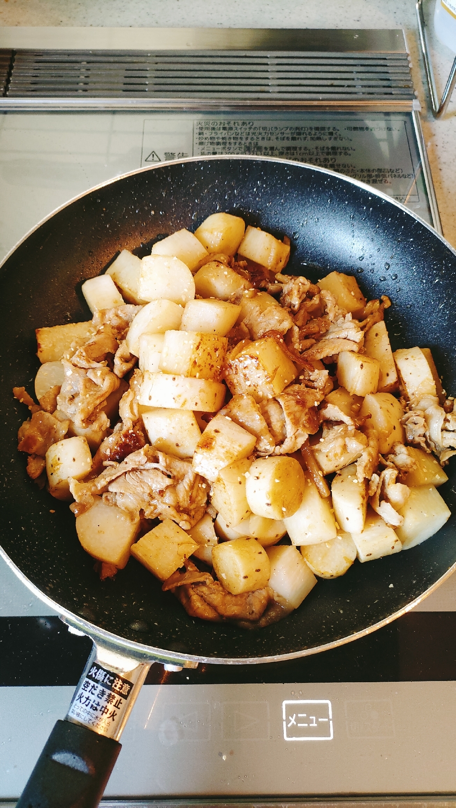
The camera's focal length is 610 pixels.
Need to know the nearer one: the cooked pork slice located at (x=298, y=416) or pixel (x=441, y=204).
The cooked pork slice located at (x=298, y=416)
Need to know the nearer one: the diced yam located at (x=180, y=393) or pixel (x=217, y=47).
The diced yam located at (x=180, y=393)
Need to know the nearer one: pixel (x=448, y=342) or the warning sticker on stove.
Pixel (x=448, y=342)
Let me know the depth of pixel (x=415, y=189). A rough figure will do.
44 centimeters
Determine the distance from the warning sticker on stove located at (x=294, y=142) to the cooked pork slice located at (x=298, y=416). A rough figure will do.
26 centimeters
